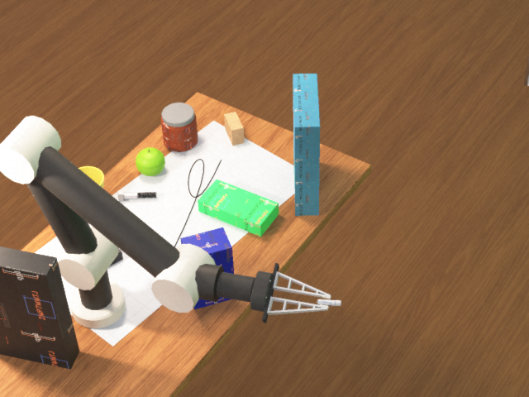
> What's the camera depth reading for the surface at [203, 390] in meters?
3.17
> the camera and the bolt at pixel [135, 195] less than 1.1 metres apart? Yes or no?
No
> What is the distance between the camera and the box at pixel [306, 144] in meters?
2.36
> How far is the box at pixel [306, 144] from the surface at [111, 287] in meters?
0.54
